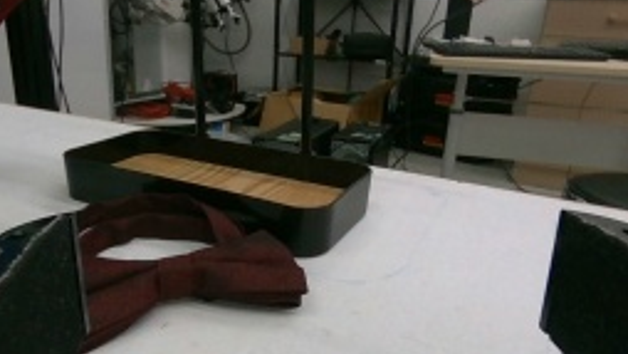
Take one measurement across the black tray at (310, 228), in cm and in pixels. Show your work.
Physical span ~ 19.9 cm
Opposite edges: (65, 164), (363, 216)
Apparent span = sqrt((363 - 65)**2 + (216 - 164)**2) = 303 px
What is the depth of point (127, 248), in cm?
30.3
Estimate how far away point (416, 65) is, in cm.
267.8
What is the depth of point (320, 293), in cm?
26.5
